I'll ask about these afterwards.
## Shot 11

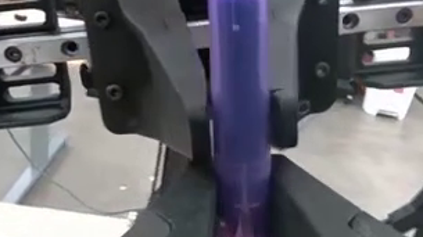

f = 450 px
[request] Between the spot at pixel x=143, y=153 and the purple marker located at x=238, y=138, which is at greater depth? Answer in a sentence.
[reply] Checking the spot at pixel x=143, y=153 against the purple marker located at x=238, y=138, the farther from the camera turns out to be the spot at pixel x=143, y=153.
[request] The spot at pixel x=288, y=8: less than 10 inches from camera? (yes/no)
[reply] Yes.
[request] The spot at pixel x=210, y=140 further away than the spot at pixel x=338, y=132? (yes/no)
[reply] No.
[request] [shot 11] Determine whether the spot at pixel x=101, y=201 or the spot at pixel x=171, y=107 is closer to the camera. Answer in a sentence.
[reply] Comparing the spot at pixel x=101, y=201 with the spot at pixel x=171, y=107, the nearer to the camera is the spot at pixel x=171, y=107.
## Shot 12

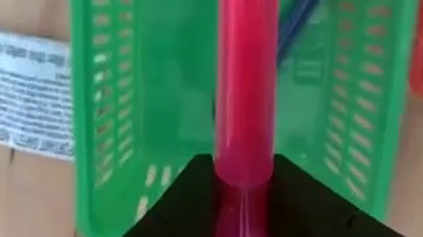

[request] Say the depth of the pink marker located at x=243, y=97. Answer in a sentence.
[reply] In this image, the depth of the pink marker located at x=243, y=97 is roughly 3.5 inches.
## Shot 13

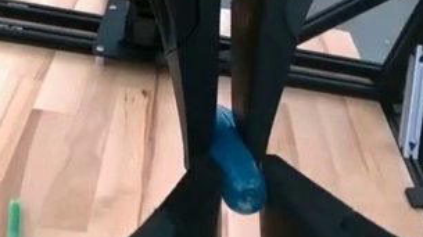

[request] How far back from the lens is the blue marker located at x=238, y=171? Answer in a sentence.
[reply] From the viewpoint of this photo, the blue marker located at x=238, y=171 is 4.2 inches away.
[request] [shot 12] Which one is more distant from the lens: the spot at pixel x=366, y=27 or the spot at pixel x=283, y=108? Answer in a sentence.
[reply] Ranking the spot at pixel x=366, y=27 and the spot at pixel x=283, y=108 by depth, the farther comes out as the spot at pixel x=283, y=108.
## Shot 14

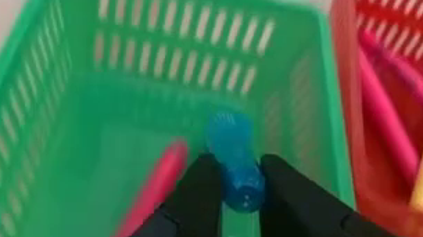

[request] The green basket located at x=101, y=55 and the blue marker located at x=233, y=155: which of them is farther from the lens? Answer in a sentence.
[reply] Out of the green basket located at x=101, y=55 and the blue marker located at x=233, y=155, the one further from the camera is the green basket.
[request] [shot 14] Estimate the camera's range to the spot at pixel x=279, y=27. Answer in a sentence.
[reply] Seen from the camera, the spot at pixel x=279, y=27 lies at a depth of 7.5 inches.
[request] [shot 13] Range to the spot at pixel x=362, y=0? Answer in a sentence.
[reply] The camera sees the spot at pixel x=362, y=0 at a depth of 22.2 inches.
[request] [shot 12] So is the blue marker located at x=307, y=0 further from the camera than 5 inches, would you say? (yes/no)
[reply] Yes.
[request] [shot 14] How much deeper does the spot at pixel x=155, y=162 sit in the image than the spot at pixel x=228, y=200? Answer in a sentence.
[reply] The spot at pixel x=155, y=162 is farther from the camera than the spot at pixel x=228, y=200 by 3.9 inches.
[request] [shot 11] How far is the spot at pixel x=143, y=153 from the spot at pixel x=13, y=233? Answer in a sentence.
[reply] The spot at pixel x=13, y=233 lies at a distance from the spot at pixel x=143, y=153 of about 80.4 inches.
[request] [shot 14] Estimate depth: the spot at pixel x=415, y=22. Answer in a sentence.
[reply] The z-distance from the camera to the spot at pixel x=415, y=22 is 9.9 inches.
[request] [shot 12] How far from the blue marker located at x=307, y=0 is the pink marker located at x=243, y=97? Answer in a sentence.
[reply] The distance of the pink marker located at x=243, y=97 from the blue marker located at x=307, y=0 is about 4.7 inches.
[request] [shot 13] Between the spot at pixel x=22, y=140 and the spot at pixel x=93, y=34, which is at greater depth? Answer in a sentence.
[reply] In terms of distance to the camera, between the spot at pixel x=22, y=140 and the spot at pixel x=93, y=34 the larger belongs to the spot at pixel x=93, y=34.
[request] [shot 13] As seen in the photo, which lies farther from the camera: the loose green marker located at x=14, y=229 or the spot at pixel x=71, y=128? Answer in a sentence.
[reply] Of the loose green marker located at x=14, y=229 and the spot at pixel x=71, y=128, the more distant from the viewpoint is the spot at pixel x=71, y=128.
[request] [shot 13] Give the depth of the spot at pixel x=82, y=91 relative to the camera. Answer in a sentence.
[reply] The spot at pixel x=82, y=91 sits 21.9 inches from the camera.
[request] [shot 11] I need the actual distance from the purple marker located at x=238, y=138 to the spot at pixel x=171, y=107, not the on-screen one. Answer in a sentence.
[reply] From the purple marker located at x=238, y=138 to the spot at pixel x=171, y=107 it is 1.2 inches.
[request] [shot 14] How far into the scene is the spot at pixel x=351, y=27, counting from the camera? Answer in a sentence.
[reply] Measured from the camera, the spot at pixel x=351, y=27 is 7.5 inches away.
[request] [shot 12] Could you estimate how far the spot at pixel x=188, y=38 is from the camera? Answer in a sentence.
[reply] The distance between the camera and the spot at pixel x=188, y=38 comes out to 8.0 inches.
